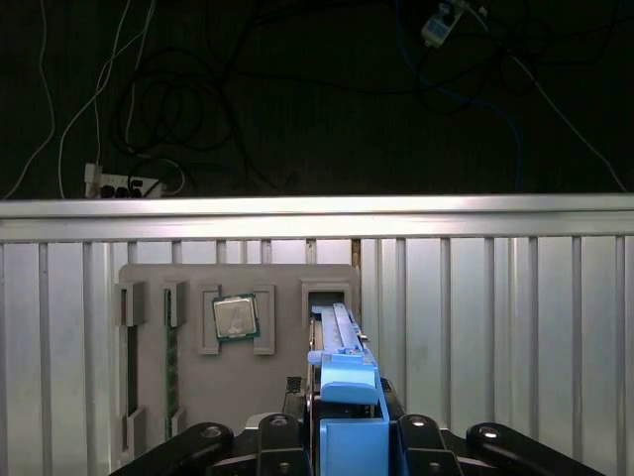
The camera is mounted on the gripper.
1. Name the side of the processor chip @ (237, 317) where the disk isn't, right or left.
left
2. If the photo were rotated 180 degrees, which side of the processor chip @ (237, 317) would the disk be on, left or right?
left
3. If the rule is 'grab the disk unless it is farther from the camera than the processor chip @ (237, 317)', should the disk be grabbed?
yes
